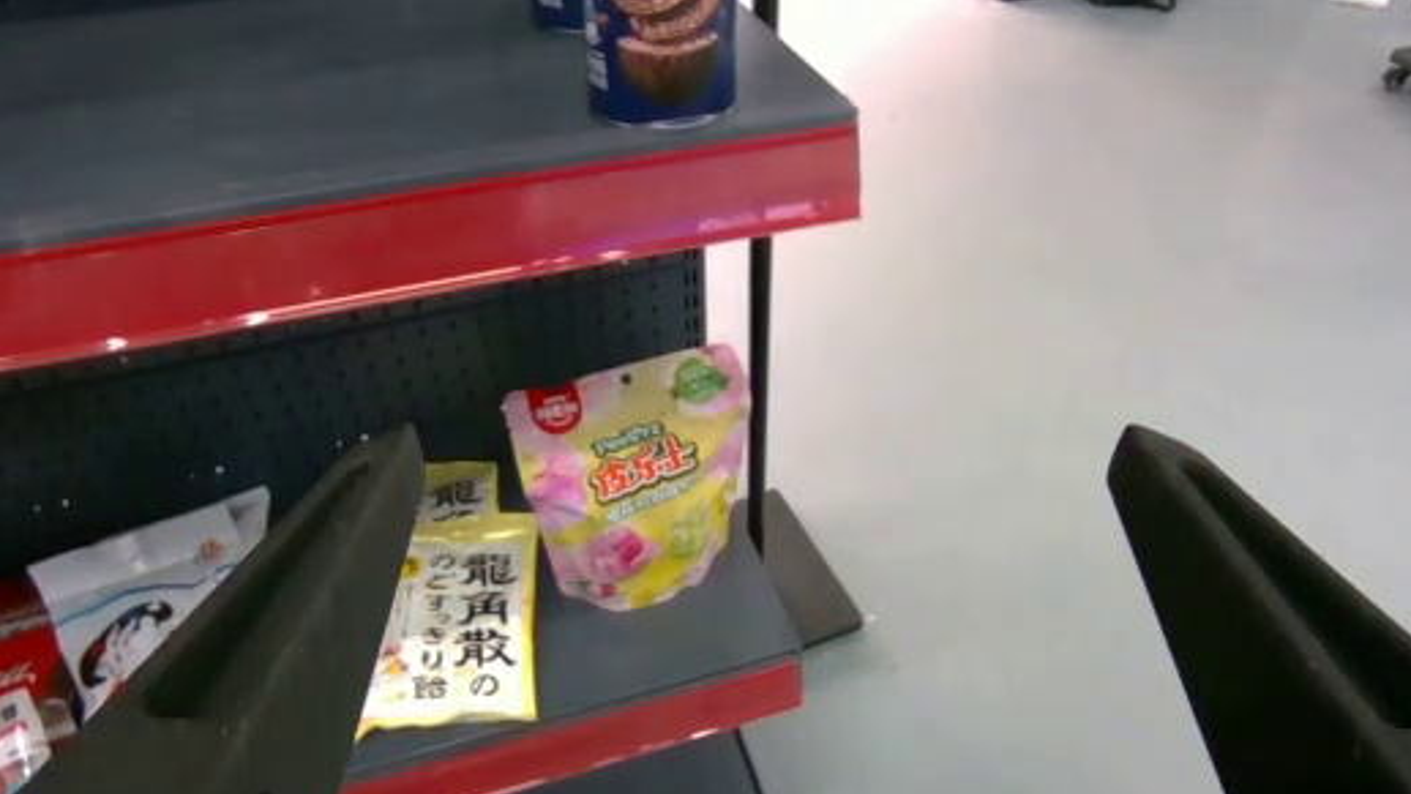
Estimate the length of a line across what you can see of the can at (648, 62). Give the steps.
Physical size ≈ 6.3 cm
Opposite edges: (588, 62), (735, 62)
Size in pixels = 735 - 588 = 147 px
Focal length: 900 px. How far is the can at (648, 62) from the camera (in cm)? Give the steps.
Depth = focal length * physical size / size in pixels = 900 * 6.3 / 147 = 38.6 cm
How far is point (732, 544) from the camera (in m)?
0.81
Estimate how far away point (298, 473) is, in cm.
81.7
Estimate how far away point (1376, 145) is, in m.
2.54
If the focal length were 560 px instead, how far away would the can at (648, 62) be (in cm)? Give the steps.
Depth = focal length * physical size / size in pixels = 560 * 6.3 / 147 = 24.0 cm
